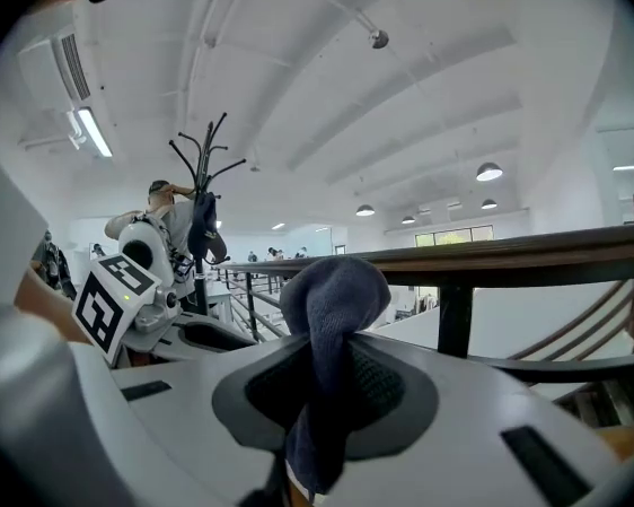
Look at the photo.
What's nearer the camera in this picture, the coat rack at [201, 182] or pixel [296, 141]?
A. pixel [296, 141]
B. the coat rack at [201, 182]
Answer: B.
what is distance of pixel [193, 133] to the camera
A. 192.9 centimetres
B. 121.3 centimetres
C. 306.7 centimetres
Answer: C.
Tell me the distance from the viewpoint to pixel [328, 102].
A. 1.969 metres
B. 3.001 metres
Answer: B.
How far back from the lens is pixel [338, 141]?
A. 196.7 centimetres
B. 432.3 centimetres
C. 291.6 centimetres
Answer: B.
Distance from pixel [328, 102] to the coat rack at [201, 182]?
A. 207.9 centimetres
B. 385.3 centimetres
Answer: B.
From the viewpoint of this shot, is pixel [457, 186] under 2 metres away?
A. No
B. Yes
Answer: A.
